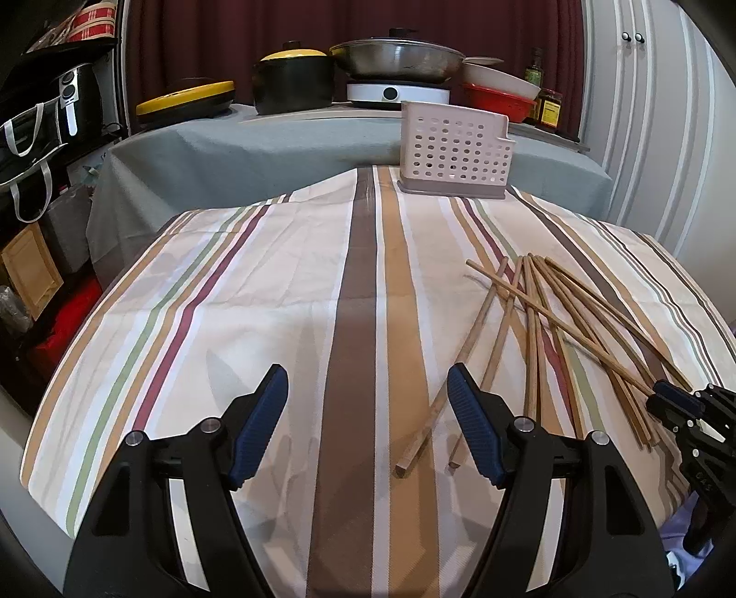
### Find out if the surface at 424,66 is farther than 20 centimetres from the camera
yes

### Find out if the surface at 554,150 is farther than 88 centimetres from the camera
no

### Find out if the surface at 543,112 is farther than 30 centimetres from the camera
yes

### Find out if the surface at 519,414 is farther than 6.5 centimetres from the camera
yes

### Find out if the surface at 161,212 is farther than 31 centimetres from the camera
yes

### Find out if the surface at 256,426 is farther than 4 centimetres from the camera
yes

